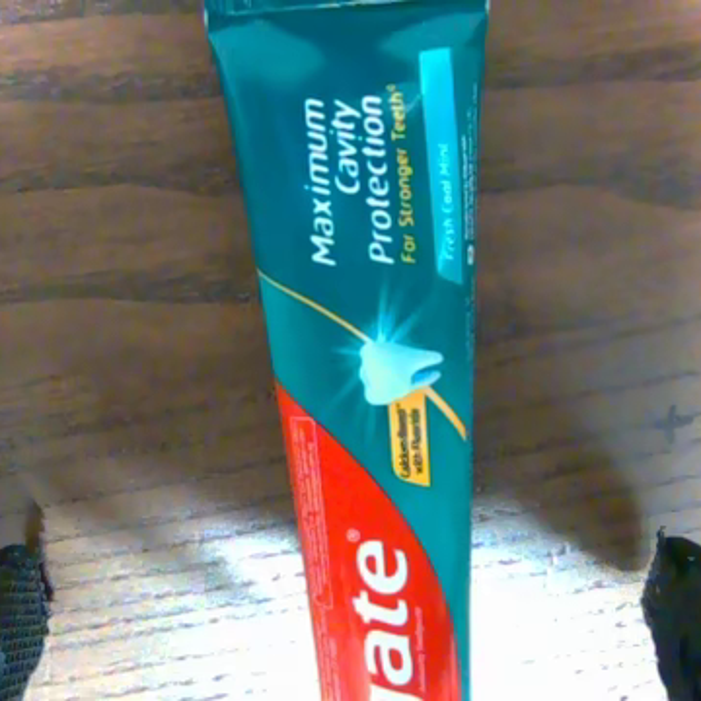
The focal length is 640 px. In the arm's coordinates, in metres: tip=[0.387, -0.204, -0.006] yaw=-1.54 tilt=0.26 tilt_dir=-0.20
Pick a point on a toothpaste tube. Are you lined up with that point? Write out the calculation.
Toothpaste tube: pixel (349, 71)
Going straight down, the gripper lands at: (327, 576)
Gap right in the picture: about 0.001 m
Gap up in the picture: about 0.069 m
Picture right, in the arm's axes = (cos(yaw), sin(yaw)) = (cos(-1.54), sin(-1.54)) = (0.031, -1.000)
Picture up, in the arm's axes = (-sin(yaw), cos(yaw)) = (1.000, 0.031)
Move = gap right * picture right + gap up * picture up = 0.001 * (0.031, -1.000) + 0.069 * (1.000, 0.031) = (0.069, 0.001) m
Goal = tip + move = (0.387, -0.204) + (0.069, 0.001) = (0.456, -0.203) m
Distance to move = sqrt(0.069^2 + 0.001^2) = 0.069 m
Lined up (within 0.02 m)? 0.069 >= 0.02, so no
